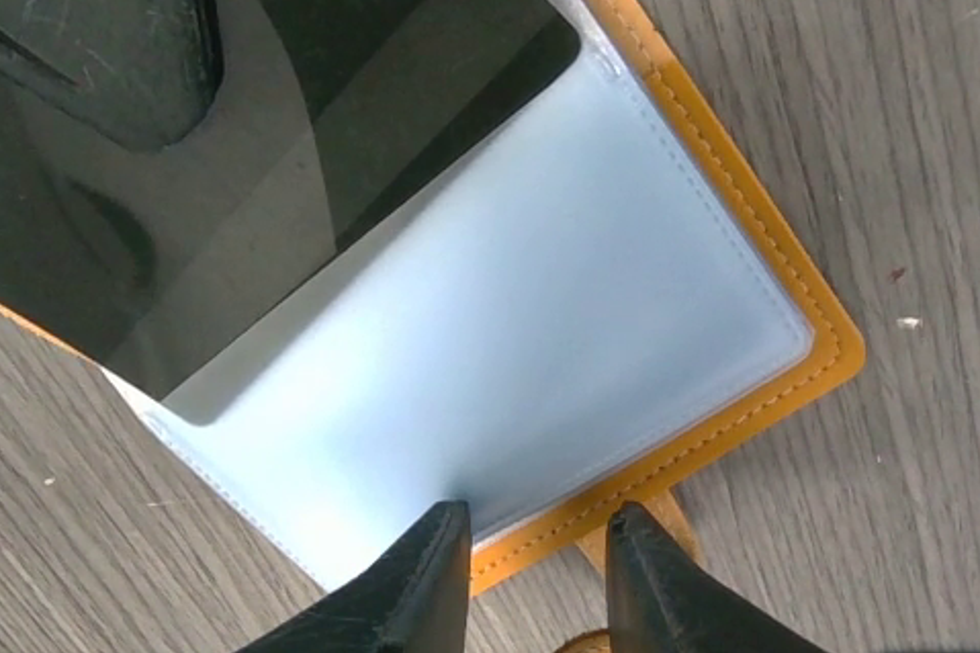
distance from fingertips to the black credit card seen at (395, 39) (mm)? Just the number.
77
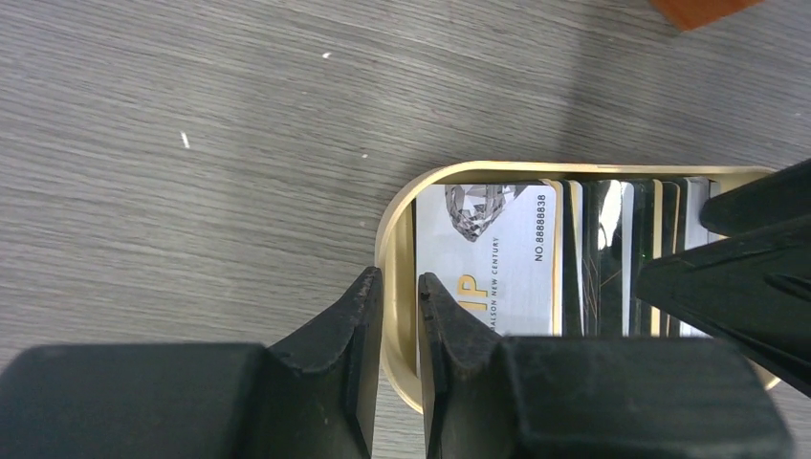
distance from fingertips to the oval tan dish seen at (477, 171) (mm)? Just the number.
56
